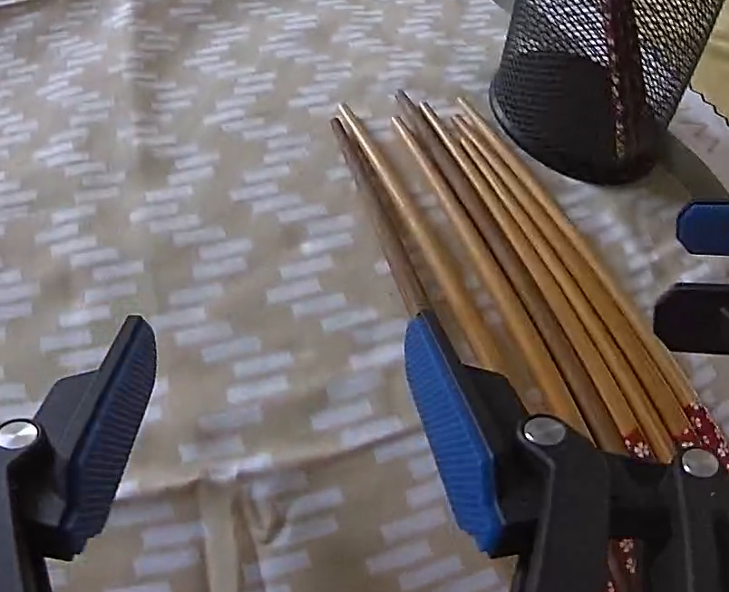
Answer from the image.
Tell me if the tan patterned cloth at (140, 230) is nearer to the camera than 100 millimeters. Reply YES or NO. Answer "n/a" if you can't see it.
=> NO.
